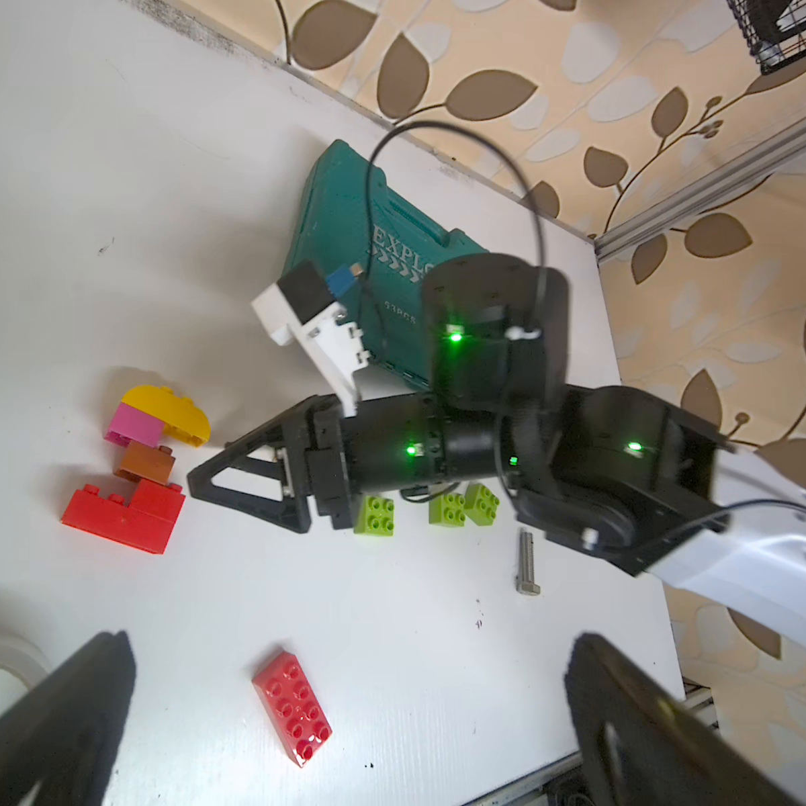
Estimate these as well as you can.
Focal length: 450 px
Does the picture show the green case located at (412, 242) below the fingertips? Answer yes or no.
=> No
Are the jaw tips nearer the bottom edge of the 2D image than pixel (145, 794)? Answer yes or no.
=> No
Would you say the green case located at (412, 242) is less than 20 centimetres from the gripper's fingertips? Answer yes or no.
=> No
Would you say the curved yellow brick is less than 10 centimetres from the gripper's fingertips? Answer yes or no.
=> No
